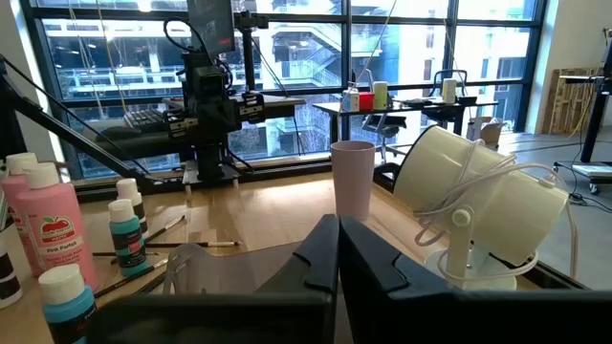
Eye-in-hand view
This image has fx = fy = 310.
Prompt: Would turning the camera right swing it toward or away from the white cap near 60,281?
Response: Away from

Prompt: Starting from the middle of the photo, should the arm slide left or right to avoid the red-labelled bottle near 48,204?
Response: Right

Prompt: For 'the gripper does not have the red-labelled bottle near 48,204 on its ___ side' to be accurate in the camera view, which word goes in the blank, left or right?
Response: Right

